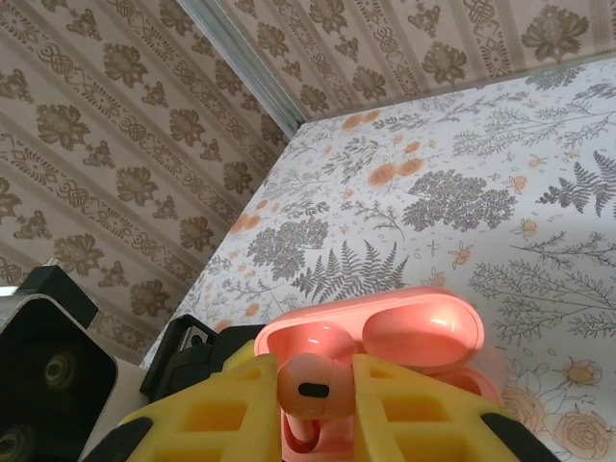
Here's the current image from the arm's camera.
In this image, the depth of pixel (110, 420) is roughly 11.9 cm.
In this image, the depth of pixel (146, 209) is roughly 64.6 cm.
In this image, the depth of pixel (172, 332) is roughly 15.9 cm.
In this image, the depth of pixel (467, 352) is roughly 9.1 cm.
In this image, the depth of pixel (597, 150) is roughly 34.6 cm.
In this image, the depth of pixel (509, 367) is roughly 27.9 cm.
